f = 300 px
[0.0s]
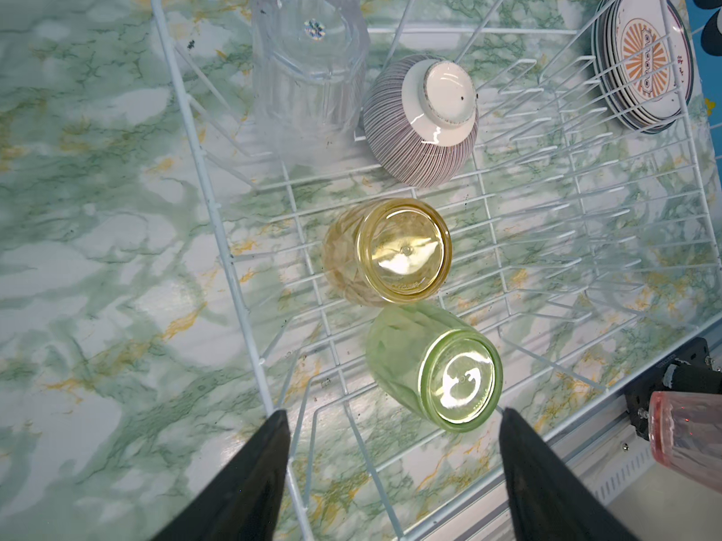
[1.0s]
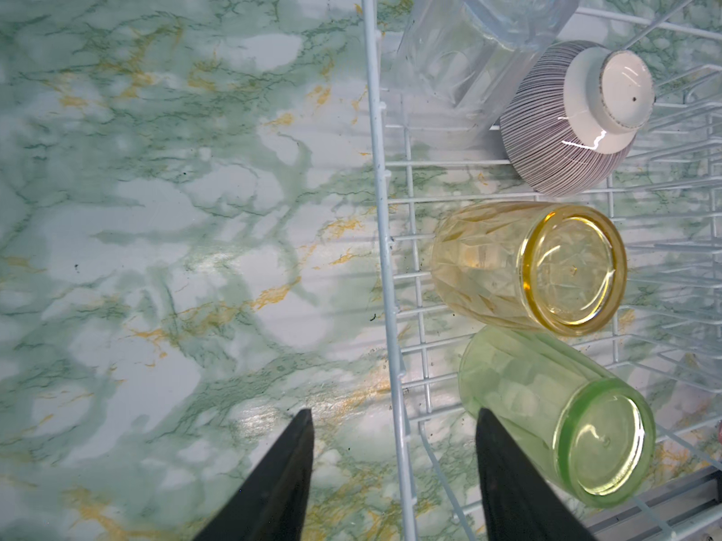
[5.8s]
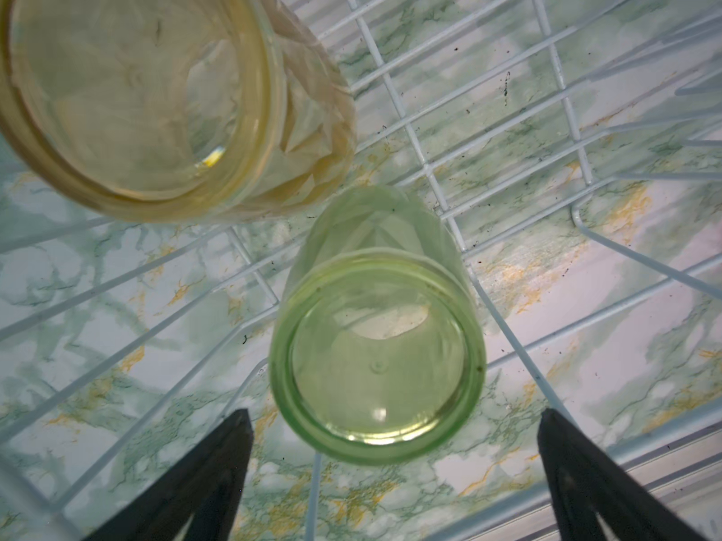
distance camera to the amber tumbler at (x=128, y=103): 2.9 in.
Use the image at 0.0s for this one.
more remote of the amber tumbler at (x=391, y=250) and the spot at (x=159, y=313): The spot at (x=159, y=313).
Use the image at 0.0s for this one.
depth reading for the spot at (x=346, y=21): 7.1 in.
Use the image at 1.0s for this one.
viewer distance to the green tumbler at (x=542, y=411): 6.3 in.
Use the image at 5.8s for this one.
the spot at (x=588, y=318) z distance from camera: 7.9 in.
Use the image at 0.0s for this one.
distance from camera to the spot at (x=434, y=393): 7.6 in.
